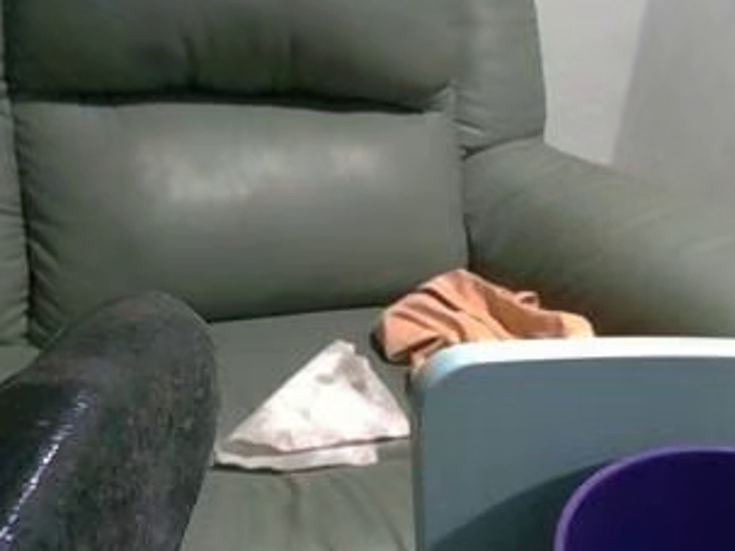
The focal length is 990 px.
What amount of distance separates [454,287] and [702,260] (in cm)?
27.0

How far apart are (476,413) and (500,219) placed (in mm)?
608

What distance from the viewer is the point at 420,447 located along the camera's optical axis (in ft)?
1.94

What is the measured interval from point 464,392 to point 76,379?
514mm

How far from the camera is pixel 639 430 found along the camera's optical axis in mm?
612

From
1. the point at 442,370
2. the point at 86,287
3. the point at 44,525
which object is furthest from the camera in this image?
the point at 86,287

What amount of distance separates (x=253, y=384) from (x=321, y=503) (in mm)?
189

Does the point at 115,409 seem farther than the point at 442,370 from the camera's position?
No

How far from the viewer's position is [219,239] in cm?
103.9

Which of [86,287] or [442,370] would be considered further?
[86,287]

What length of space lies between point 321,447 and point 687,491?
35.6cm

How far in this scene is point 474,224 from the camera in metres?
1.20

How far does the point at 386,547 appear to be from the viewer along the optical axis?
731 millimetres

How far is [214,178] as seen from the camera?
1052mm

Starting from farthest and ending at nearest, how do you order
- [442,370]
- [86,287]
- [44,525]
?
[86,287] > [442,370] > [44,525]

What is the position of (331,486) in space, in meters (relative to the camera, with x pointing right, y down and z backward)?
(-0.028, 0.172, -0.802)

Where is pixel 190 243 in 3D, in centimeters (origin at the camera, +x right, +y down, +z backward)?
(-18.0, -3.2, -102.9)

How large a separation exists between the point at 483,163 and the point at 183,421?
1.17m

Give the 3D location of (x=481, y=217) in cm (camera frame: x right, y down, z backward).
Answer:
(14.1, -7.0, -119.6)

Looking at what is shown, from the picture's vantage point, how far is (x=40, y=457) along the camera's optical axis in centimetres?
6.9

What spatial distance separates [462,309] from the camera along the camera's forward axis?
1.05 metres

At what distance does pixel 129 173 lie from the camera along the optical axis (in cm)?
102.5
